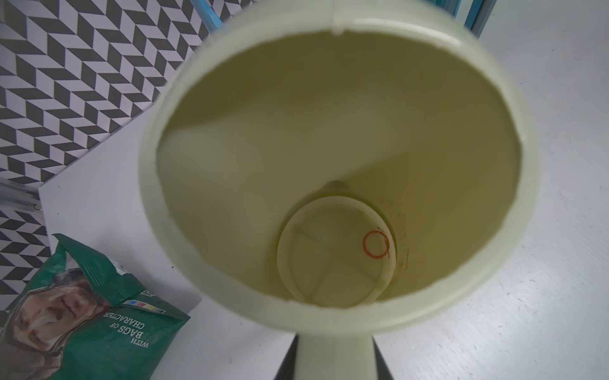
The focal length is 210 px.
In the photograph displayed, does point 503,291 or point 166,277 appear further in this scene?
point 166,277

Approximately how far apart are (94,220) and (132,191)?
0.07 metres

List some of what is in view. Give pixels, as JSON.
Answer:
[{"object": "orange rubber band", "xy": [375, 244]}]

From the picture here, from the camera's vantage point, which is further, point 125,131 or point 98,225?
point 125,131

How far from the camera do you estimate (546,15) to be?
327 mm

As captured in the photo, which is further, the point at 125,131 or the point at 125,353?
the point at 125,131

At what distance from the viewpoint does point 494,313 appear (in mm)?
225

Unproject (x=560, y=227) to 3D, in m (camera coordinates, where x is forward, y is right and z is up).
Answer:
(0.239, 0.273, -0.028)

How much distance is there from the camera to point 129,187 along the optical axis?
0.36m

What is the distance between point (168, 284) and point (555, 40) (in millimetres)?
644

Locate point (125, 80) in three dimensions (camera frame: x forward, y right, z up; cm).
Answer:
(38.9, -35.4, 20.5)

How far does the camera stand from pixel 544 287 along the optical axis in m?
0.23

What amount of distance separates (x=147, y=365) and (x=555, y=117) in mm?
572

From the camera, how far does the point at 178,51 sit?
40.7cm

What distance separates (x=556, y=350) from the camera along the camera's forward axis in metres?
0.21

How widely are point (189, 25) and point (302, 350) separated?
533 mm

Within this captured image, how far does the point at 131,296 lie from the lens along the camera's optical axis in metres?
0.25

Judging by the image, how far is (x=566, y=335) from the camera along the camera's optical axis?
0.21 m
